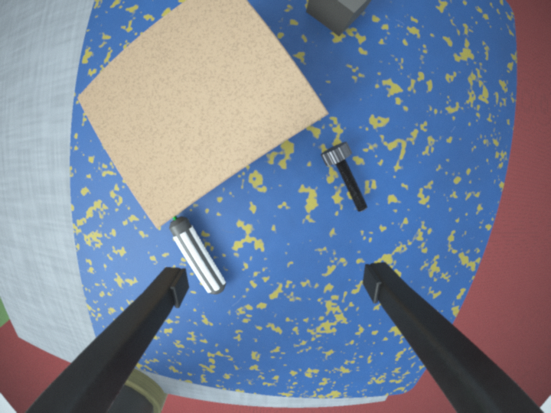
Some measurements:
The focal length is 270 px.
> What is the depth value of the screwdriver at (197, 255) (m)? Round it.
0.18
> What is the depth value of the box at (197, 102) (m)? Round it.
0.12
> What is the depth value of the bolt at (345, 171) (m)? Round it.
0.17
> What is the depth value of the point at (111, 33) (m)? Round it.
0.15
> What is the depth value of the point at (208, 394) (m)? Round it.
0.25
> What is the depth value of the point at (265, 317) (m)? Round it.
0.21
